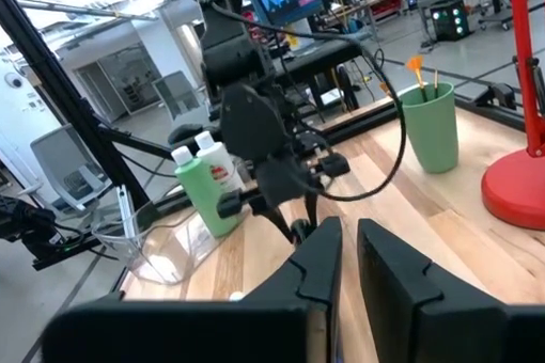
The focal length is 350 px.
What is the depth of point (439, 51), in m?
4.394
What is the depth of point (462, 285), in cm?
6.4
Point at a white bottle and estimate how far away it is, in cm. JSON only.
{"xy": [214, 155], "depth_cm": 60.0}
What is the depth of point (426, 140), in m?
0.518
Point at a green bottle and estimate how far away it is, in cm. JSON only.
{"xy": [202, 187], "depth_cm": 58.1}
